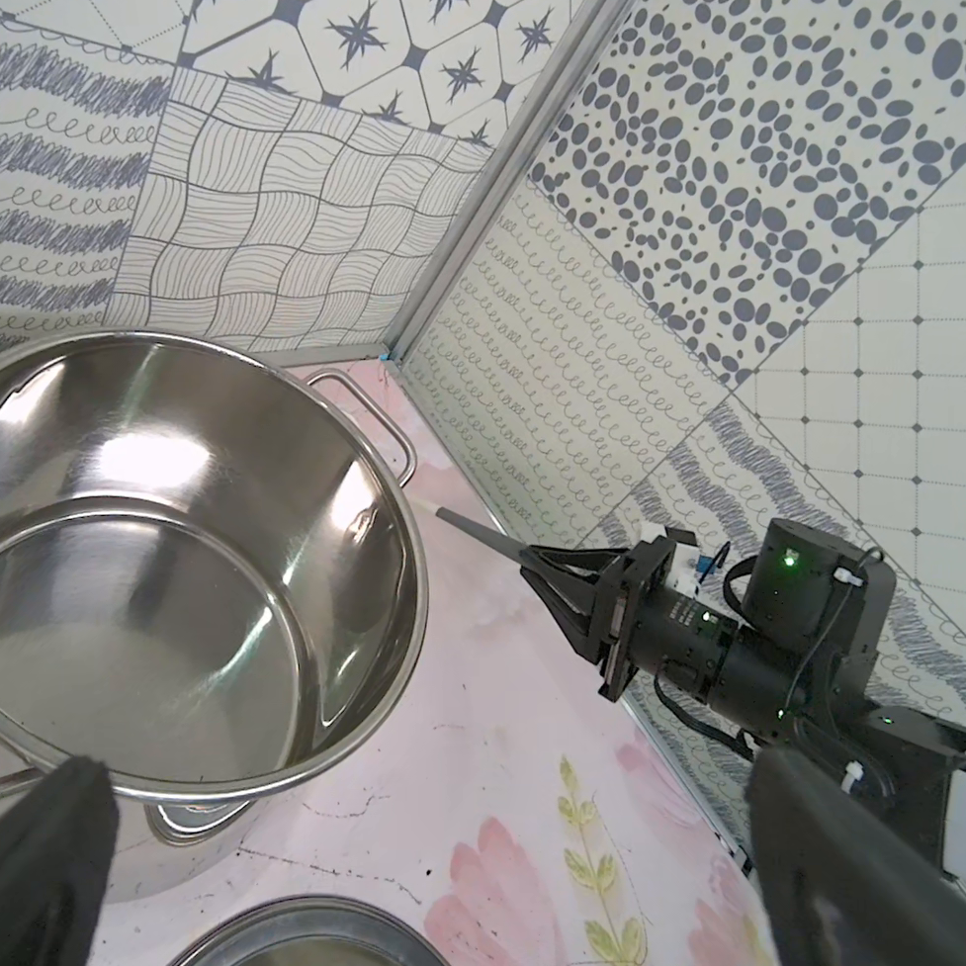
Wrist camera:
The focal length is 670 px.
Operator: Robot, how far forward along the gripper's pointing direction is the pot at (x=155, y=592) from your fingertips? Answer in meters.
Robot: 0.313 m
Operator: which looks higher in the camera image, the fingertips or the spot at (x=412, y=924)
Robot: the fingertips
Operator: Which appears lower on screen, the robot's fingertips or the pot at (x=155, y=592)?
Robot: the robot's fingertips
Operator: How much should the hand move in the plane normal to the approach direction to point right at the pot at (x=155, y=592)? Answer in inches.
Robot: left 7.8 in, then down 9.3 in
